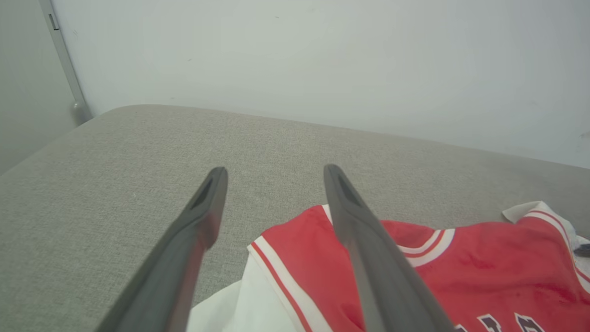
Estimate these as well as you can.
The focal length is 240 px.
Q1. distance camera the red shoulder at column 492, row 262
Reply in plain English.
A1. In camera coordinates, the red shoulder at column 492, row 262 has a depth of 21.1cm.

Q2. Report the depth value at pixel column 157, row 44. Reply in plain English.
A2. From the viewpoint of this photo, pixel column 157, row 44 is 56.3cm away.

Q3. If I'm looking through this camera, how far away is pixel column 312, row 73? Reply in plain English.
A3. The camera sees pixel column 312, row 73 at a depth of 58.2cm.

